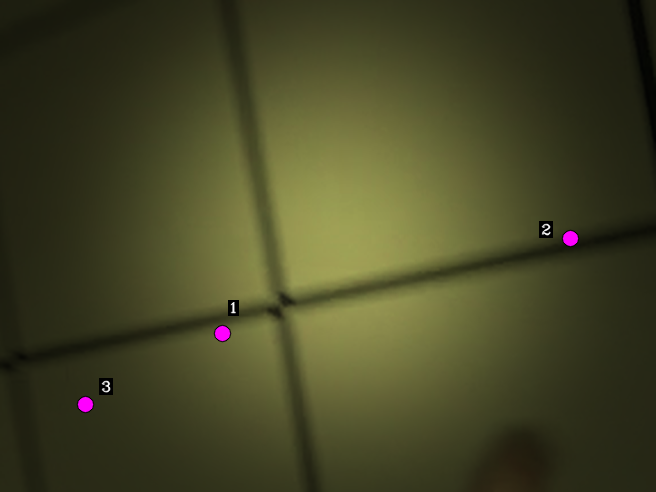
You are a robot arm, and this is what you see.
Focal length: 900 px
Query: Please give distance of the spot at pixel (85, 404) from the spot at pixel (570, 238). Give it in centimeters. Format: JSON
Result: {"result_cm": 15.2}
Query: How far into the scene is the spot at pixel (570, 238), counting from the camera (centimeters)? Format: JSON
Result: {"result_cm": 21.4}
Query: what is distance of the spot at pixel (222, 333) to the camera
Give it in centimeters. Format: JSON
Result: {"result_cm": 25.2}
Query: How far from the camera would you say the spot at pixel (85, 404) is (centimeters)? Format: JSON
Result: {"result_cm": 27.1}
